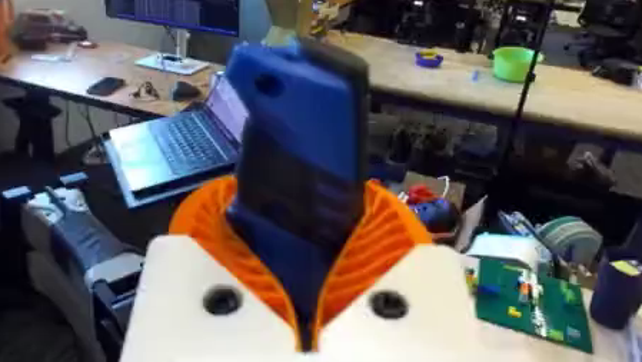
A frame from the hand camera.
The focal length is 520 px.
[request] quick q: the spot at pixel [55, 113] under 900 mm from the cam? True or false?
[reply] false
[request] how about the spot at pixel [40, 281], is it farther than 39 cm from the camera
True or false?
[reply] true
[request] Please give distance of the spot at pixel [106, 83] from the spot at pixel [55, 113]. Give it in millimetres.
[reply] I get 248 mm.
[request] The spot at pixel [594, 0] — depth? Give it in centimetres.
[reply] About 697.9 cm.
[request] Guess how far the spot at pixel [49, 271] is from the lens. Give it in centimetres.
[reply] Maybe 54.9 cm.
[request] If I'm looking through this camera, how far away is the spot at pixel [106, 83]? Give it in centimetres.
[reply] About 176.0 cm from the camera.
